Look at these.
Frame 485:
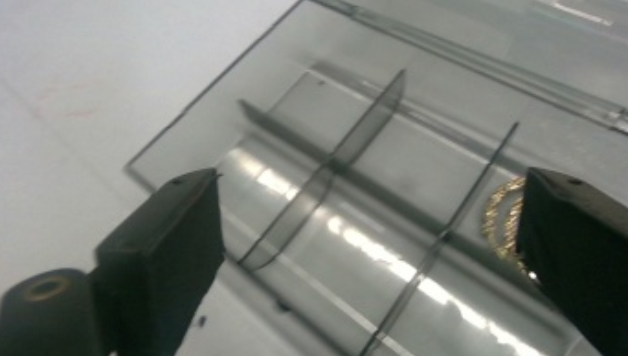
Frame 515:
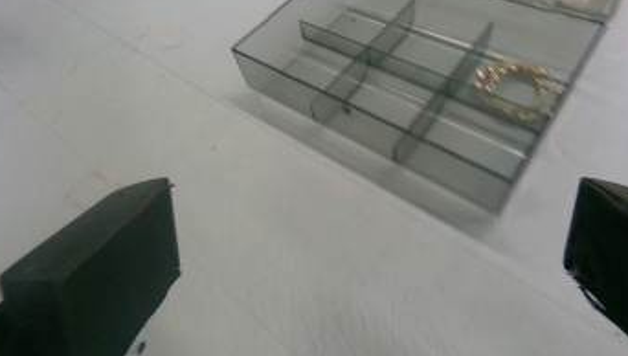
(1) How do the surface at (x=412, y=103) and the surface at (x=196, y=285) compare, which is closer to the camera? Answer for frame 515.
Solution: surface at (x=196, y=285)
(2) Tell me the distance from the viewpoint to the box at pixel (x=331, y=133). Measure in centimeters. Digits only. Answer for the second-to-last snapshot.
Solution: 21.4
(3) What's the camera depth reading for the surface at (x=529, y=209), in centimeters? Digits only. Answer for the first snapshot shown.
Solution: 9.0
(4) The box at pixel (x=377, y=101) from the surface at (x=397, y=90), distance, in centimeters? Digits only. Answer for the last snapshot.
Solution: 1.6
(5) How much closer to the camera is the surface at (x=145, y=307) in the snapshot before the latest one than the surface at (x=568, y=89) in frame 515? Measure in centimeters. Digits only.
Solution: 17.5
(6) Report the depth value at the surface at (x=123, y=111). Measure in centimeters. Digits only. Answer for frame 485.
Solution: 25.0
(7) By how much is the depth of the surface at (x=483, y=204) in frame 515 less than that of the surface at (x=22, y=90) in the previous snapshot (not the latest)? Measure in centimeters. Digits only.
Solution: 6.0
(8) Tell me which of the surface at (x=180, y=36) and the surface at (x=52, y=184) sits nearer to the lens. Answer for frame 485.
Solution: surface at (x=52, y=184)
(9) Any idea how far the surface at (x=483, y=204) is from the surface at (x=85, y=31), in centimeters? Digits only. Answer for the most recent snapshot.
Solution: 37.1
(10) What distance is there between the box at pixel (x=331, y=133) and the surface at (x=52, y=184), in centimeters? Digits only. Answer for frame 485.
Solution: 16.1
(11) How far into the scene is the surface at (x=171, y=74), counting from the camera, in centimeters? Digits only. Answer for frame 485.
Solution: 25.8
